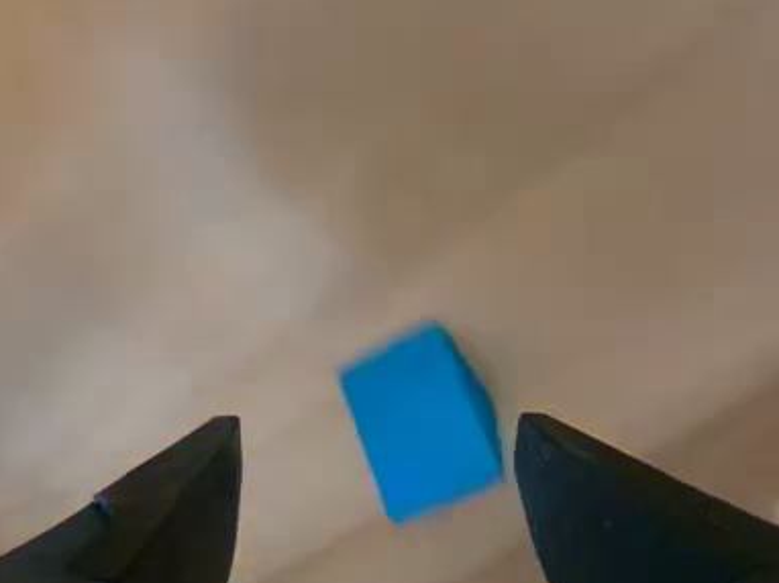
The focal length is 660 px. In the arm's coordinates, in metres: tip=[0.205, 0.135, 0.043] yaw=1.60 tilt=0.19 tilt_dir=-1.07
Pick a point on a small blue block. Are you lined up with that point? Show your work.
Small blue block: at (414, 392)
Where the gripper would land: (409, 312)
Offset right in the image ≈ 0.003 m
Offset up in the image ≈ -0.017 m
Image right, in the arm's axes = (cos(yaw), sin(yaw)) = (cos(1.60), sin(1.60)) = (-0.029, 1.000)
Image up, in the arm's axes = (-sin(yaw), cos(yaw)) = (-1.000, -0.029)
Move = offset right · image right + offset up · image up = 0.003 · (-0.029, 1.000) + (-0.017) · (-1.000, -0.029) = (0.017, 0.003) m
Goal = tip + move = (0.205, 0.135) + (0.017, 0.003) = (0.222, 0.138) m
Distance to move = √(0.017² + 0.003²) = 0.017 m
Lined up (within 0.02 m)? 0.017 < 0.02, so yes
